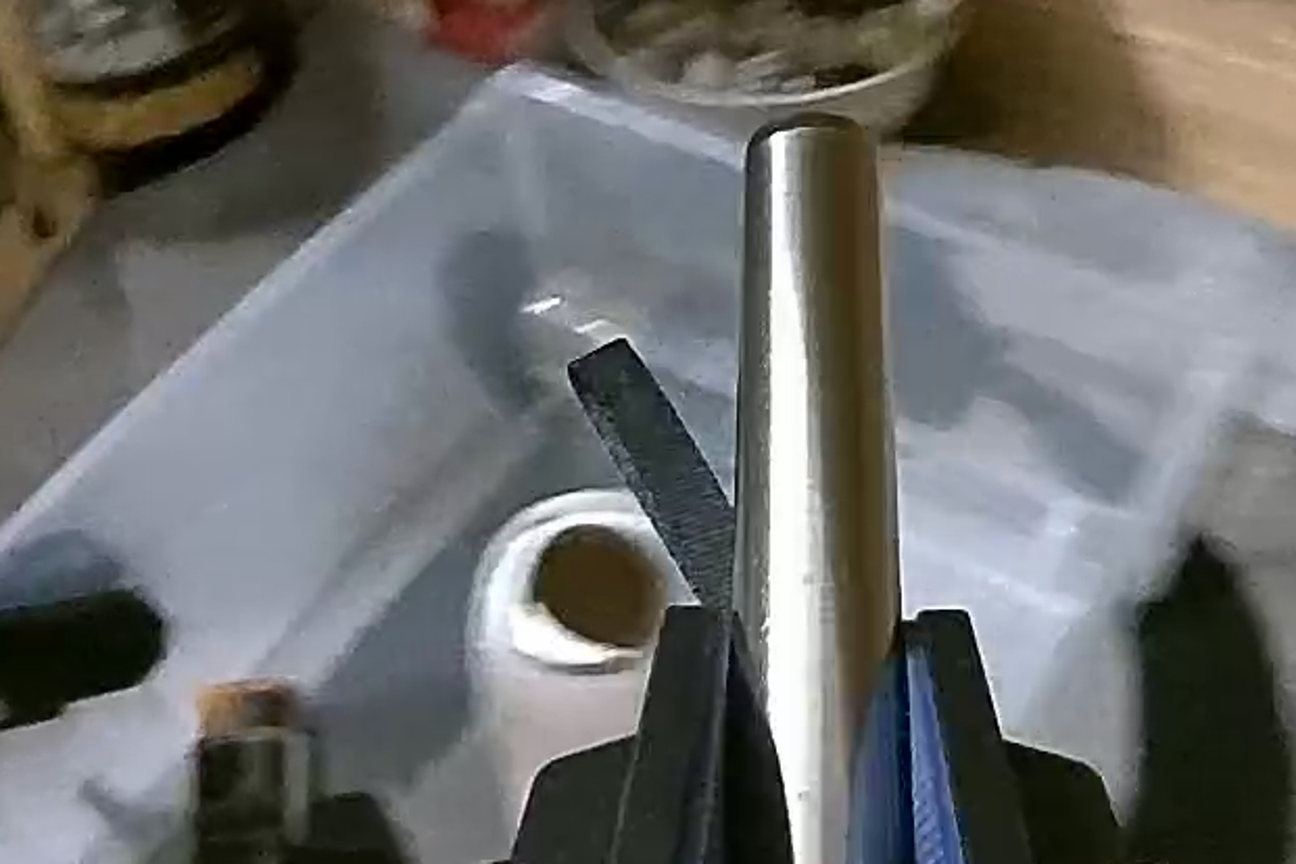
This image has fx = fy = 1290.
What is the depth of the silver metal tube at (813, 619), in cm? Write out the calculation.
Actual span ≈ 1.4 cm
Opposite edges: (739, 619), (898, 619)
Apparent span = 898 - 739 = 159 px
Distance from the camera = focal length × actual span / apparent span = 1290 × 1.4 / 159 = 11.4 cm
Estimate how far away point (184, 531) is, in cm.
22.0
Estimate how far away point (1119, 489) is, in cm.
25.2
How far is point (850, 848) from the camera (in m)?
0.101
